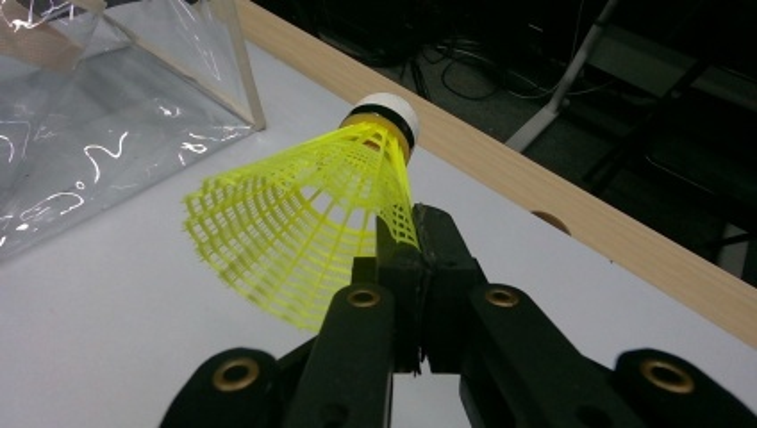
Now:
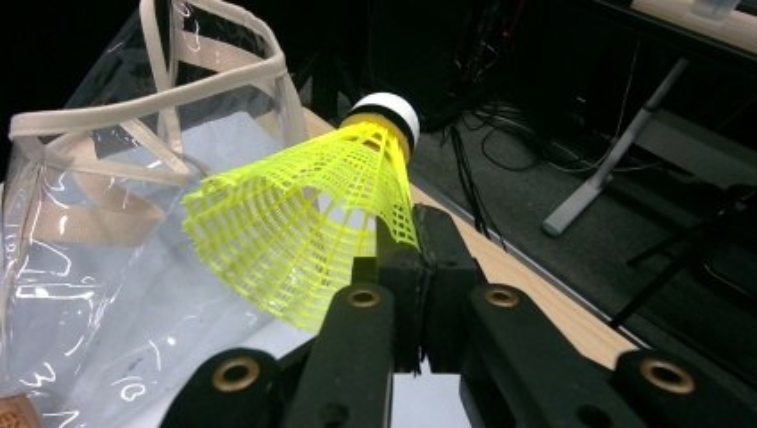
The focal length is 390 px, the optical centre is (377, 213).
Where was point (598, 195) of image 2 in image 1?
[556, 119]
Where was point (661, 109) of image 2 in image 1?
[611, 24]
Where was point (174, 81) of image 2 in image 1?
out of view
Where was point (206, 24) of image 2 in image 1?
out of view
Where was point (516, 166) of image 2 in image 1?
[477, 96]
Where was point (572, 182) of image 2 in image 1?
[530, 108]
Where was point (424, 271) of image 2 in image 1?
on the gripper
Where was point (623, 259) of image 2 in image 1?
[579, 176]
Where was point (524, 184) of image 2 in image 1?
[484, 112]
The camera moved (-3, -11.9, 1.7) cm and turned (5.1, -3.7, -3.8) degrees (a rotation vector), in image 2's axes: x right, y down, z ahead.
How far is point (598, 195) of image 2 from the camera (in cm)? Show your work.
In image 1: (556, 119)
Lens distortion: small
Without the rotation = (556, 119) rotated by (-5.1, 3.7, 3.8) degrees = (589, 166)
Shift in y = 166 − 195 = -29 px
Pixels from centre = 166 − 213 = -47 px
Depth = (focal length × move down − pixels from centre × move ahead) / shift = (390 × (-11.9) − (-47) × 1.7) / (-29) = (-4641 − (-79.9)) / (-29) = -4561.1 / (-29) = 157.3 cm
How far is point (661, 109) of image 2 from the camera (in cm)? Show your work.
In image 1: (611, 24)
Lens distortion: small
Without the rotation = (611, 24) rotated by (-5.1, 3.7, 3.8) degrees = (648, 75)
Shift in y = 75 − 109 = -34 px
Pixels from centre = 75 − 213 = -138 px
Depth = (focal length × move down − pixels from centre × move ahead) / shift = (390 × (-11.9) − (-138) × 1.7) / (-34) = (-4641 − (-234.6)) / (-34) = -4406.4 / (-34) = 129.6 cm
